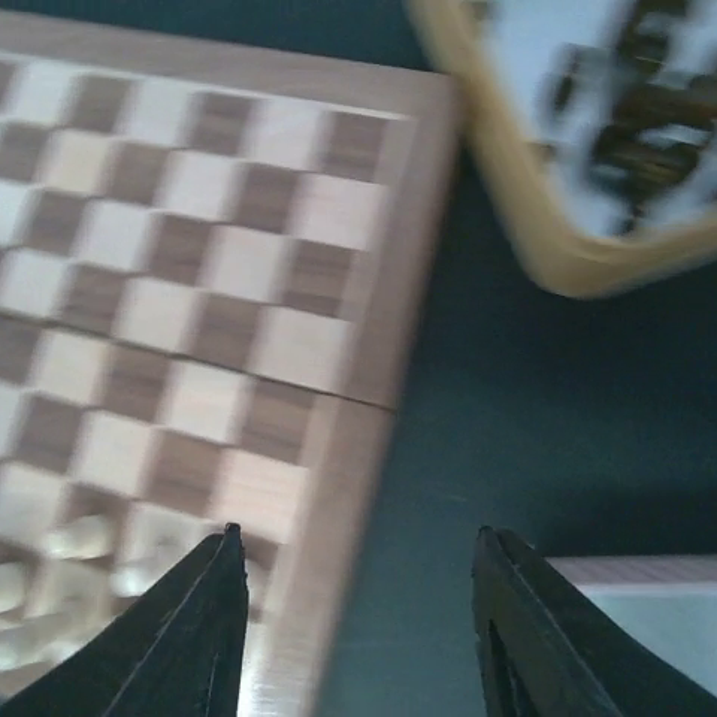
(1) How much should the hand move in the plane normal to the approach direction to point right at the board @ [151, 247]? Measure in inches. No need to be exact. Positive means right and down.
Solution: (-3, +0)
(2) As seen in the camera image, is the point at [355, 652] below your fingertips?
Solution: yes
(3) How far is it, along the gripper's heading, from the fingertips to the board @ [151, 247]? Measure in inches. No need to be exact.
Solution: 7
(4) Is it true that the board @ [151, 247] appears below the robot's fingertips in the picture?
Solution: no
